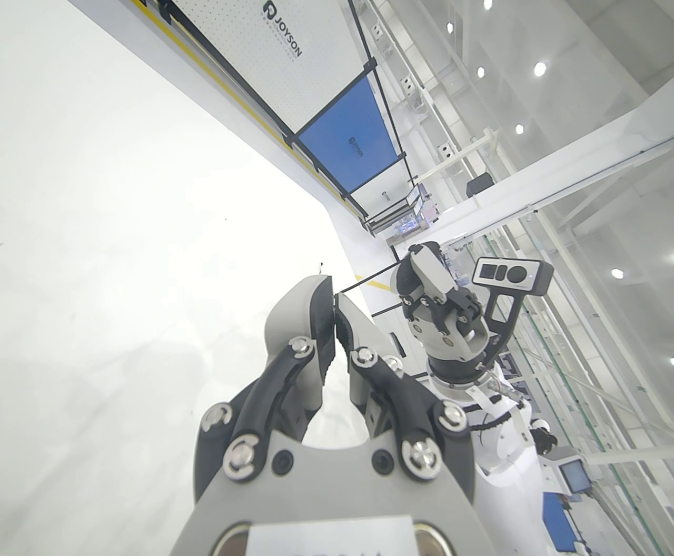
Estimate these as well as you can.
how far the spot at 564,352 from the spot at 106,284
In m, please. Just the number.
5.64

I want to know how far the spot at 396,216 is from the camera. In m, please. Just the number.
3.58

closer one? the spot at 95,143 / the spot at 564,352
spot at 95,143

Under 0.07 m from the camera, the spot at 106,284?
no

